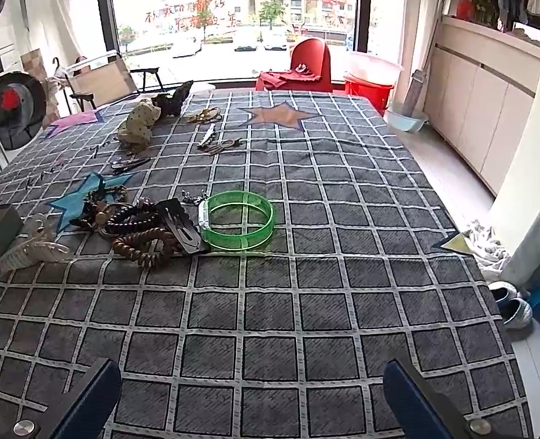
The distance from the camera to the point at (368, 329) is 216 mm.
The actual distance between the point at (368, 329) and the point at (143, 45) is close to 2396 mm.
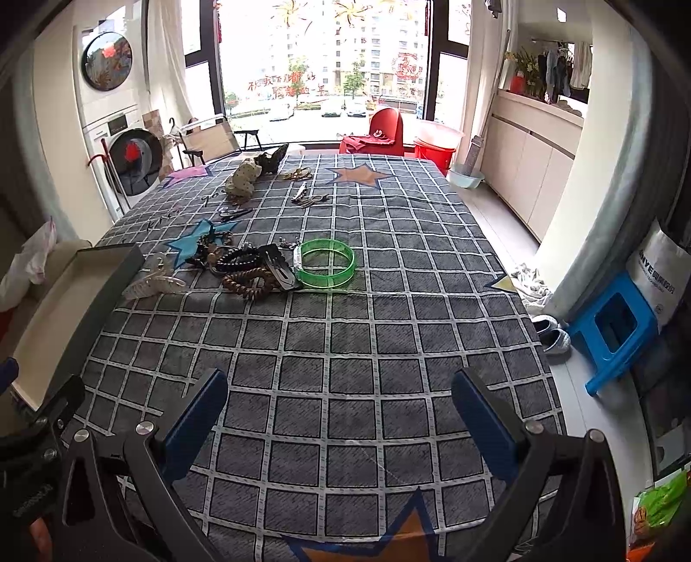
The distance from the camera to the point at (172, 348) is 233 mm.
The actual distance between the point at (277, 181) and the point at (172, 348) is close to 399 mm.
